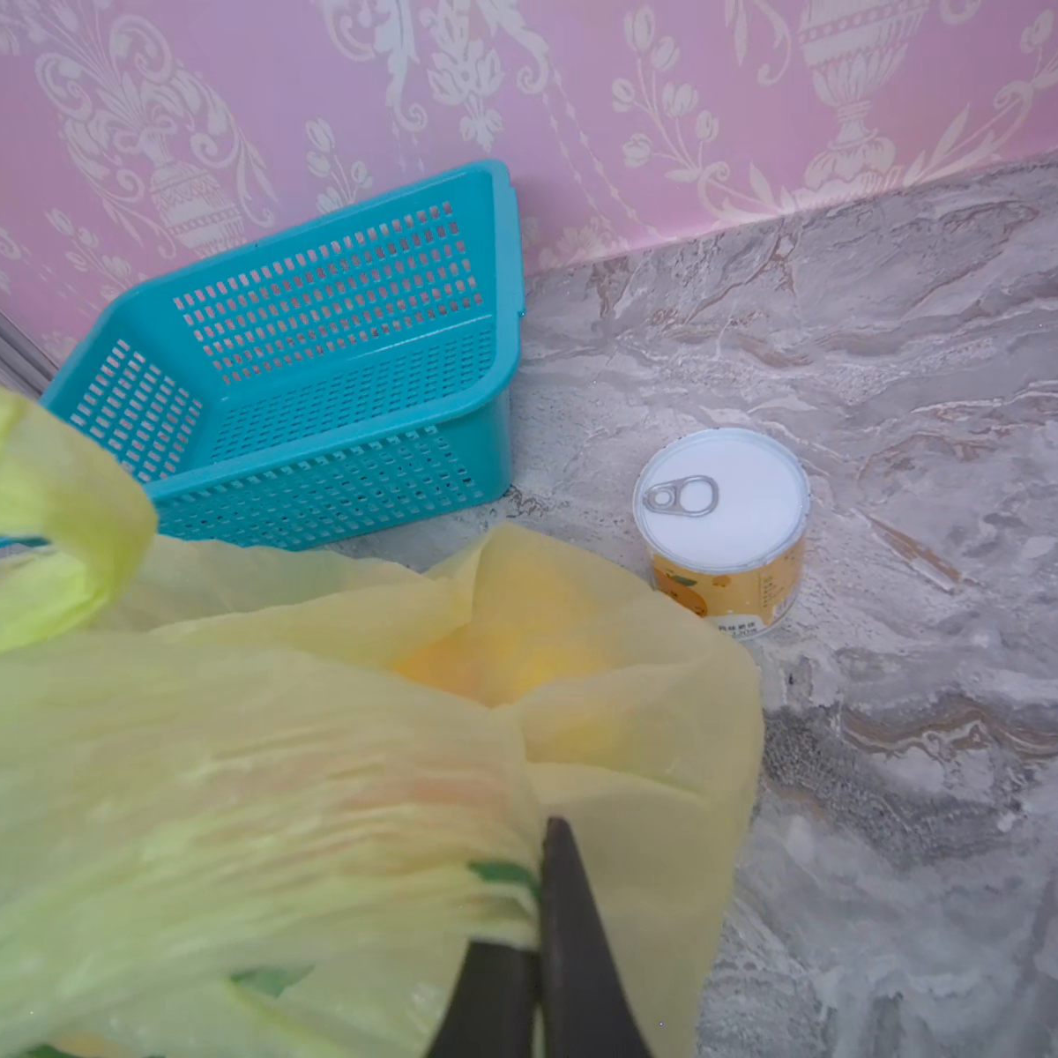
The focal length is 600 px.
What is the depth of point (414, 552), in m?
0.381
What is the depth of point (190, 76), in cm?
46.6
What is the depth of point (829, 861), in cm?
22.8
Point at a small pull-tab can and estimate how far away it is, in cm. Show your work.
Pixel: (719, 512)
Edges: (635, 520), (803, 538)
Span in pixels = sqrt((803 - 635)^2 + (538 - 520)^2) = 169 px
Physical span ≈ 7.0 cm
Depth = focal length * physical span / span in pixels = 600 * 7.0 / 169 = 24.9 cm
